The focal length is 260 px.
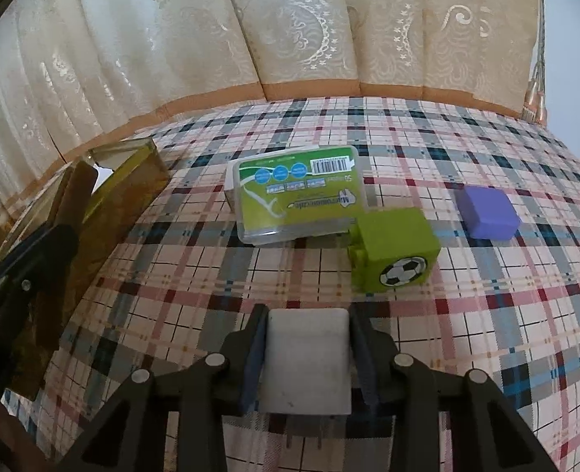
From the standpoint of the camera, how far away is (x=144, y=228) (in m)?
0.205

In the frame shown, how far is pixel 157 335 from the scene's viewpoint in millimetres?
133

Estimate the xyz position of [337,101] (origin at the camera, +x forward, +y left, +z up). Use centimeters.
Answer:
(33.4, -6.7, 19.8)

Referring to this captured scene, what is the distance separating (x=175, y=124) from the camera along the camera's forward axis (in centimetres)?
38.6

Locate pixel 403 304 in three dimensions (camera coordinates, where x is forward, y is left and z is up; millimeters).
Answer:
(125, -61, -37)

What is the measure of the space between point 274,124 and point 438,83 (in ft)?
0.850

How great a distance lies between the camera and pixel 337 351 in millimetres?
97

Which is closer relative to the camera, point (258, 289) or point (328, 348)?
point (328, 348)

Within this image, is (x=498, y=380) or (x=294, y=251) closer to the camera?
(x=498, y=380)

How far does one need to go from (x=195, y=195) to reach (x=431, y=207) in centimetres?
20.1

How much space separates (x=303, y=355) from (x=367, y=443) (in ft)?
0.173

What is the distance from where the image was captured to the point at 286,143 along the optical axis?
0.859 ft

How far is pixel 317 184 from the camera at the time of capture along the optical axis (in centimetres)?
14.6

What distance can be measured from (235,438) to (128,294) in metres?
0.126

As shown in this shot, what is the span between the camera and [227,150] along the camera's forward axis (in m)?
0.275

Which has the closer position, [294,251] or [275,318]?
[275,318]

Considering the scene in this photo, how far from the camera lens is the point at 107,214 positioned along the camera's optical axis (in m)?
0.183

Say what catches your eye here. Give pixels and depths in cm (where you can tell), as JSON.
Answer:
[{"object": "plaid tablecloth", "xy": [512, 333], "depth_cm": 9.6}, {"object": "clear plastic box", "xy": [300, 196]}, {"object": "lime green block", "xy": [392, 254], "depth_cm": 11.2}, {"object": "purple cube", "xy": [489, 212], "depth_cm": 13.3}, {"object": "white charger plug", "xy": [306, 365], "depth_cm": 9.6}]
